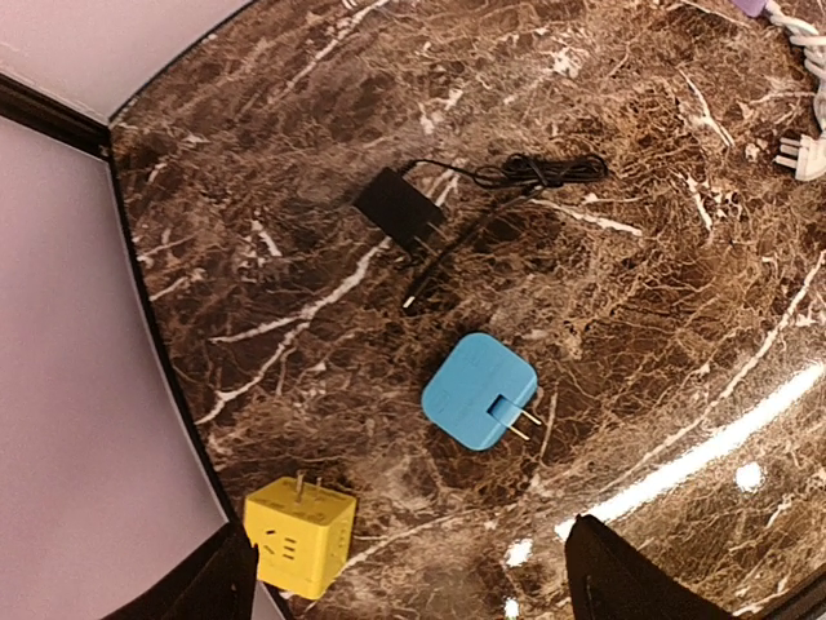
Which side of the yellow plug at (300,528), right or left in the camera view, faces away from the blue plug at (474,397)?

Left

Suppose the blue plug at (474,397) stays put and the yellow plug at (300,528) gets nudged toward it. Seen from the camera, does the yellow plug at (300,528) slide right or left?

Right

